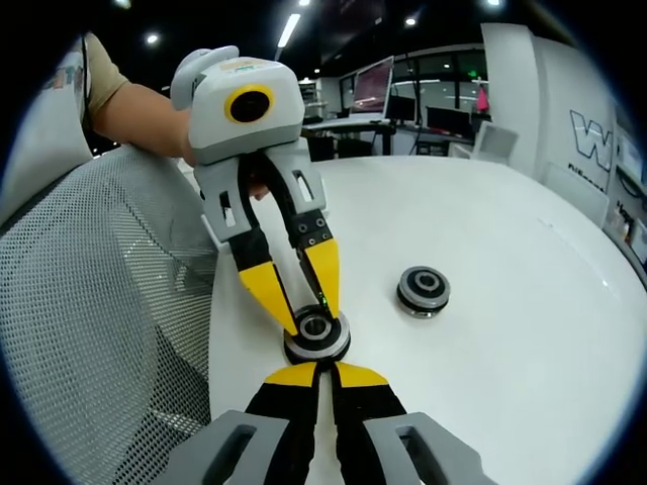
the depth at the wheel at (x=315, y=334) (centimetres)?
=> That's 12.3 cm.
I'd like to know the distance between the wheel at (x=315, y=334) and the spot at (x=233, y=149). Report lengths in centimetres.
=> approx 11.9 cm
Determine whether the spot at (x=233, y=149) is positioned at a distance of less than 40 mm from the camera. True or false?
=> false
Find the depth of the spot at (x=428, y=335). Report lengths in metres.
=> About 0.134 m.
